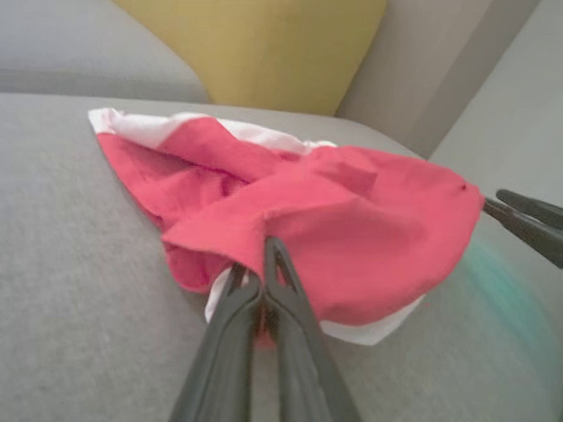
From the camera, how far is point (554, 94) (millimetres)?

728 mm

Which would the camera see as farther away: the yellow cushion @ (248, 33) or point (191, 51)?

point (191, 51)

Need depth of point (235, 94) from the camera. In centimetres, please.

61.8 cm

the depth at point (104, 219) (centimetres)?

17.6 cm

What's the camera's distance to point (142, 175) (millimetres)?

207 mm

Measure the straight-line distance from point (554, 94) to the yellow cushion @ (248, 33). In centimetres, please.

69.8 cm

